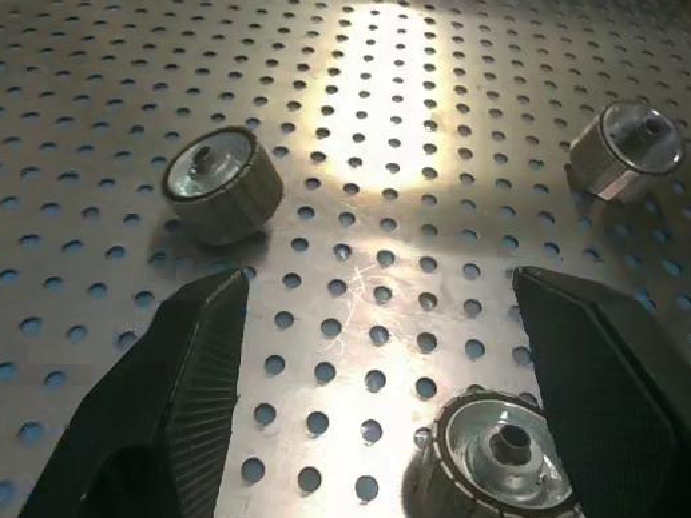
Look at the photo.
Question: Depth to the surface at (76, 218), please. (Unit: centimetres) Round it. Number only.
Answer: 19

Question: farther from camera: the surface at (262, 494) or the surface at (249, 162)?
Answer: surface at (249, 162)

Question: Report the depth value at the surface at (195, 158). (Unit: centimetres) Round it. Number only.
Answer: 17

Question: For this image, determine the depth of the surface at (48, 343). (Unit: centimetres) Round it. Number only.
Answer: 16

Question: How far does the surface at (492, 502) sit from the surface at (31, 314)? (Unit: centimetres) Round it. Number only.
Answer: 14

Question: distance from camera to the surface at (492, 502)? (Unit: centimetres) Round it. Number only.
Answer: 12

